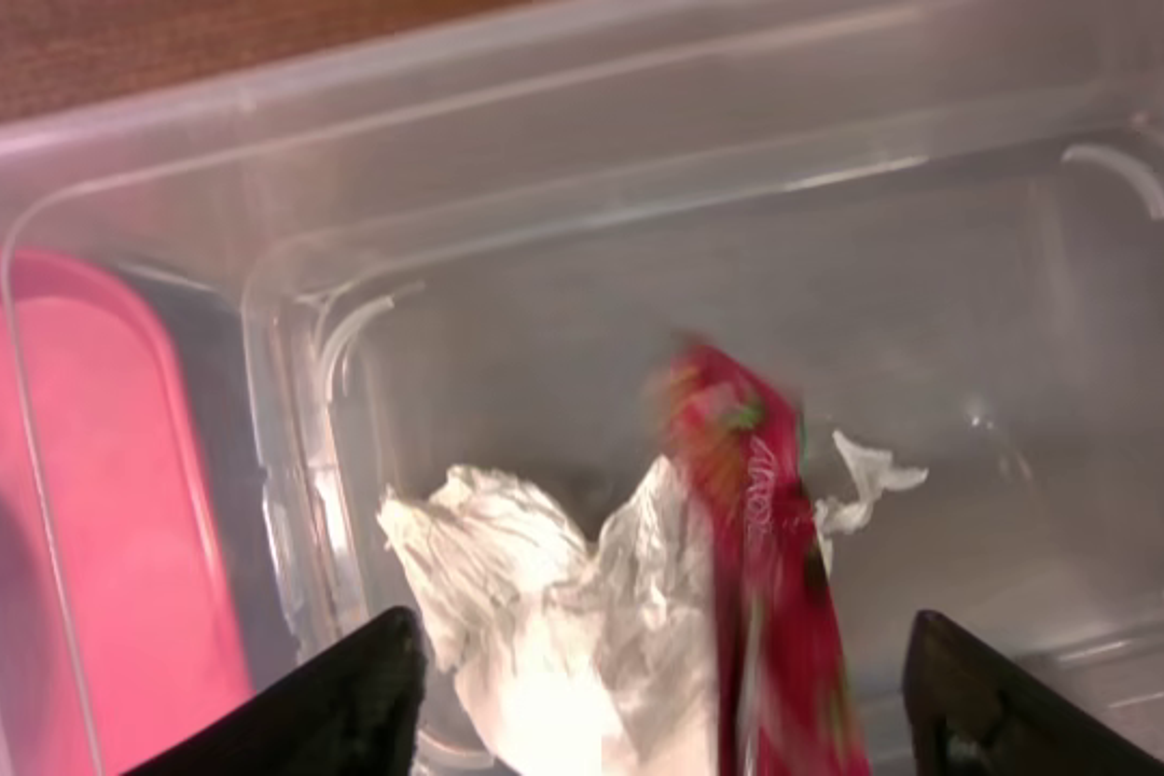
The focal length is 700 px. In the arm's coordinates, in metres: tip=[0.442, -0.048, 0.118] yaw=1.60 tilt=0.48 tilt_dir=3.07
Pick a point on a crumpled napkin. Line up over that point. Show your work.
Crumpled napkin: pixel (531, 615)
Going straight down, the gripper lands at: (645, 529)
Gap right in the picture ~ -0.031 m
Gap up in the picture ~ -0.022 m
Picture right, in the arm's axes = (cos(yaw), sin(yaw)) = (cos(1.60), sin(1.60)) = (-0.029, 1.000)
Picture up, in the arm's axes = (-sin(yaw), cos(yaw)) = (-1.000, -0.029)
Move = gap right * picture right + gap up * picture up = -0.031 * (-0.029, 1.000) + (-0.022) * (-1.000, -0.029) = (0.023, -0.030) m
Target = tip + move = (0.442, -0.048) + (0.023, -0.030) = (0.465, -0.078) m
Length of the move = sqrt(0.023**2 + (-0.030)**2) = 0.038 m
Lined up before moving (within 0.02 m)? 0.038 >= 0.02, so no
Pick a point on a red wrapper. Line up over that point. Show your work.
Red wrapper: pixel (757, 542)
Going straight down, the gripper lands at: (645, 529)
Gap right in the picture ~ 0.029 m
Gap up in the picture ~ -0.002 m
Picture right, in the arm's axes = (cos(yaw), sin(yaw)) = (cos(1.60), sin(1.60)) = (-0.029, 1.000)
Picture up, in the arm's axes = (-sin(yaw), cos(yaw)) = (-1.000, -0.029)
Move = gap right * picture right + gap up * picture up = 0.029 * (-0.029, 1.000) + (-0.002) * (-1.000, -0.029) = (0.001, 0.029) m
Target = tip + move = (0.442, -0.048) + (0.001, 0.029) = (0.443, -0.019) m
Length of the move = sqrt(0.001**2 + 0.029**2) = 0.029 m
Lined up before moving (within 0.02 m)? 0.029 >= 0.02, so no
